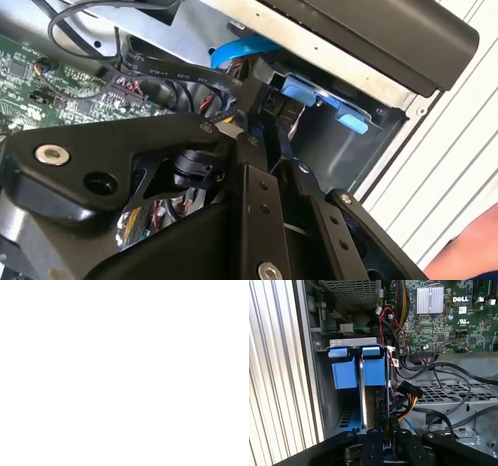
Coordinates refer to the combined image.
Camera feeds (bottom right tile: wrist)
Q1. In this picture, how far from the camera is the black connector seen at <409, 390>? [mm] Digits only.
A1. 155

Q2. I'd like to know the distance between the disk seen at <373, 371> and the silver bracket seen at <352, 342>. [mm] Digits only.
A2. 34

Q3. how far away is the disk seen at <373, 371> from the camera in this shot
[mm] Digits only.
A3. 152

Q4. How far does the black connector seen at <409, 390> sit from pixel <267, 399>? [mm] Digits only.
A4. 302

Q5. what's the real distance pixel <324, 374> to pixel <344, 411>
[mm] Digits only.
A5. 112

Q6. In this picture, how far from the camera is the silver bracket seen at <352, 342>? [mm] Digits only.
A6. 144

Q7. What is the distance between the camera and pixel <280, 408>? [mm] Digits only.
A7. 319

